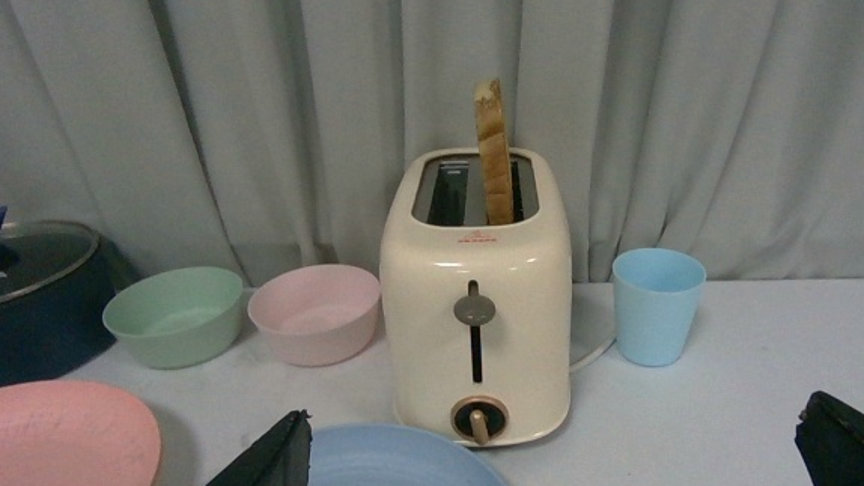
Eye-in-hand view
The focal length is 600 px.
Q1. How far to go forward till I'm level with the toaster @ 476,294 (inches)?
A1. 9.2 inches.

Q2. Is the toaster @ 476,294 left or right of the gripper, and by how much (inches)?
A2. Left: 0.5 inches.

